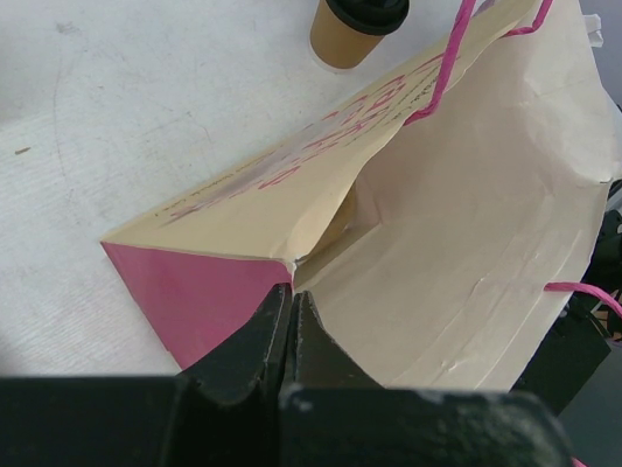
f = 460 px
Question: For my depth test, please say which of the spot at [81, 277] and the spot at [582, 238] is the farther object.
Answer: The spot at [81, 277].

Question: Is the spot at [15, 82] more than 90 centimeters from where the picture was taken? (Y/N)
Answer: N.

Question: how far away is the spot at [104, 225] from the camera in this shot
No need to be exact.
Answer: ~39 centimeters.

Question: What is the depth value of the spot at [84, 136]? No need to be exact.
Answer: ~41 centimeters.

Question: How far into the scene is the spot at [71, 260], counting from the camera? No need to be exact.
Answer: ~37 centimeters.

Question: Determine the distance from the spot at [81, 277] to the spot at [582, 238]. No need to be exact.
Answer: ~36 centimeters.

